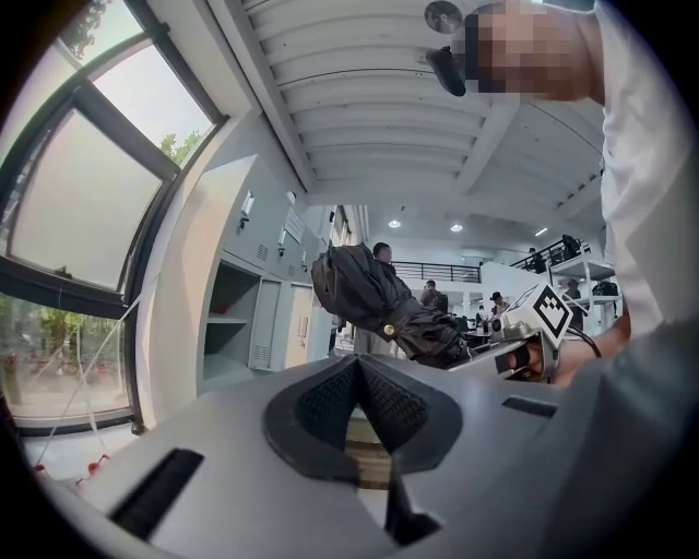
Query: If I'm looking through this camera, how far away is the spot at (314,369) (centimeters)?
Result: 8.5 cm
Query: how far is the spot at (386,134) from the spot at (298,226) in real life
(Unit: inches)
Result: 54.4 in
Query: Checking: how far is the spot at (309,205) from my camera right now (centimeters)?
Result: 232.5 cm
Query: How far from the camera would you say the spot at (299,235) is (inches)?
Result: 43.3 in
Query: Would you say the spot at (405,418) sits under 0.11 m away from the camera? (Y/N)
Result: Y
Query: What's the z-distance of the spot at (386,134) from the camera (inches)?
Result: 54.4 in
